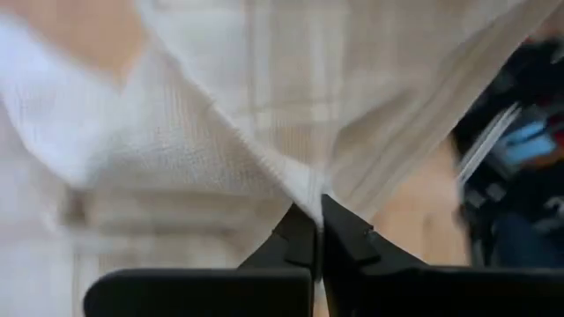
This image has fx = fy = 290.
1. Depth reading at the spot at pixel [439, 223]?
0.387 m
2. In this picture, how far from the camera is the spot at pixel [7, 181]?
0.159 m
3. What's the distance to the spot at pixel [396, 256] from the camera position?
0.061 m
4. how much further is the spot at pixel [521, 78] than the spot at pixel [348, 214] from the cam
0.380 m
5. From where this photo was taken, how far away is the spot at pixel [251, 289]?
0.035 m
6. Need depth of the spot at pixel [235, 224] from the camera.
0.206 m
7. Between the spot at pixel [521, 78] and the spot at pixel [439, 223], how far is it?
0.293 m
